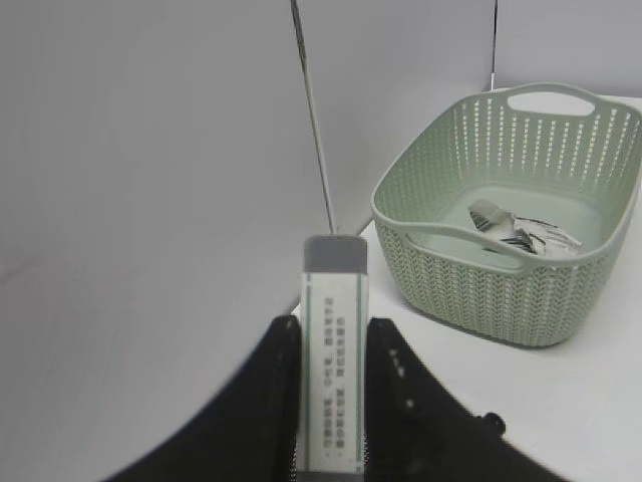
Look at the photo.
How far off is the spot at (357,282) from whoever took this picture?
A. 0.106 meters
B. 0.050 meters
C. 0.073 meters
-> A.
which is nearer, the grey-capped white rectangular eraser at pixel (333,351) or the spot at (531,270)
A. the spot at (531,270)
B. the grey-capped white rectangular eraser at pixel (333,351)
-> B.
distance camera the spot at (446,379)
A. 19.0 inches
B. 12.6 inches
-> B.
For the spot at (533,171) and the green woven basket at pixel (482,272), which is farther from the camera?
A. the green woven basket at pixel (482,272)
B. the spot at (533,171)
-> B.
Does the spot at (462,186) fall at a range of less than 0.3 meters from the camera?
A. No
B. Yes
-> A.
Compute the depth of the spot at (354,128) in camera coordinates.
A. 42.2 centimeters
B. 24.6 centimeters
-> A.
